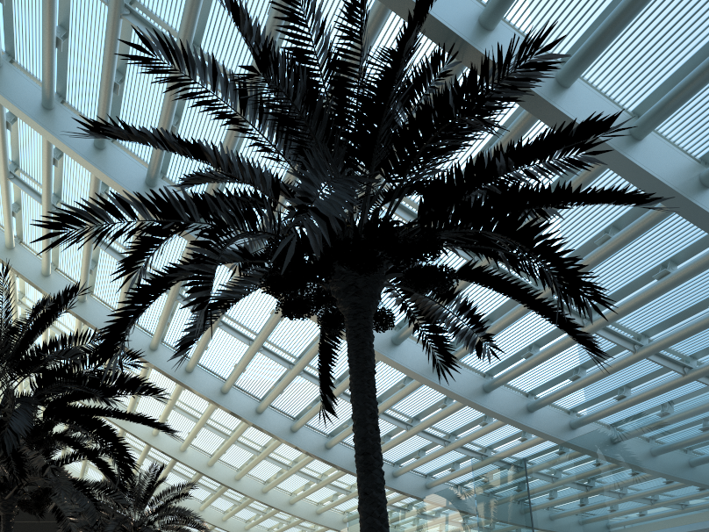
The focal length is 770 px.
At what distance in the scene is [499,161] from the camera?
689 centimetres

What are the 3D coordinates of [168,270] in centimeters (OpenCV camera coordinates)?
(-172, 6, 722)

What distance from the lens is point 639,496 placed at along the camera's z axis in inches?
192

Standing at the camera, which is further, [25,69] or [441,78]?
[25,69]

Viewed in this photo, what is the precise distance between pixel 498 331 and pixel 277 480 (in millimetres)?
12278

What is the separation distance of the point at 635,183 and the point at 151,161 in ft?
24.1

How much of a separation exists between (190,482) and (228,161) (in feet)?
69.9

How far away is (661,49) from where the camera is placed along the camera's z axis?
1167 inches

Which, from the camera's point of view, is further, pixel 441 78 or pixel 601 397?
pixel 601 397

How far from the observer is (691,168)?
27.9 feet

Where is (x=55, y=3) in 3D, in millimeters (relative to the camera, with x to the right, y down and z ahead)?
(-3939, -3366, 11101)

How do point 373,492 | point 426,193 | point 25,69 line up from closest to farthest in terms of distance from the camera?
point 373,492 < point 426,193 < point 25,69

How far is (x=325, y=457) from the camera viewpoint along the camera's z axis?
1834cm

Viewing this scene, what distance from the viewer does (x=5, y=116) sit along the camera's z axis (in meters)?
14.0

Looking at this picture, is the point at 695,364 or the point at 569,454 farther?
the point at 695,364

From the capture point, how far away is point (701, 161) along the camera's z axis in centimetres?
870

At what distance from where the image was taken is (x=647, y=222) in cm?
915

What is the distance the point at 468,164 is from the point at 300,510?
18.7 m

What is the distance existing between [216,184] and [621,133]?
6128 millimetres

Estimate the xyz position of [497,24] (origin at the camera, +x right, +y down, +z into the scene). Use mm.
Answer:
(1411, -2313, 8122)

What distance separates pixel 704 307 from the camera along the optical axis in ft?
35.0

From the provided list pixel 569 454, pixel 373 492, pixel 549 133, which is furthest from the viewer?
pixel 549 133

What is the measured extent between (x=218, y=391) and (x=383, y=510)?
12.6m
